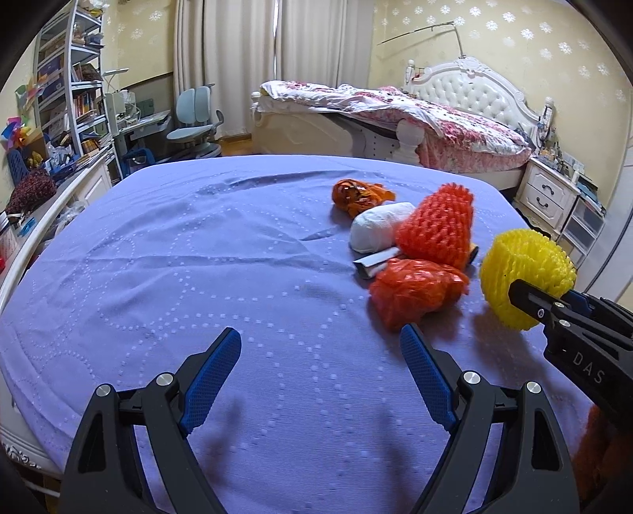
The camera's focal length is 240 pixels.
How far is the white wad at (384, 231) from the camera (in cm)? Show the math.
Real span ≈ 3.7 cm
Edge pixels: (374, 207), (391, 246)
Span in pixels = sqrt((391 - 374)^2 + (246 - 207)^2) = 43 px
Distance = focal length * real span / span in pixels = 240 * 3.7 / 43 = 20.7 cm
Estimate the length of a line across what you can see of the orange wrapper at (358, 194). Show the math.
Real span ≈ 5.6 cm
Edge pixels: (334, 205), (381, 184)
Span in pixels = sqrt((381 - 334)^2 + (205 - 184)^2) = 51 px
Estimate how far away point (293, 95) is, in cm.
113.6
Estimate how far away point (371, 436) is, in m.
0.108
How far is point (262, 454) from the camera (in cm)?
9.8
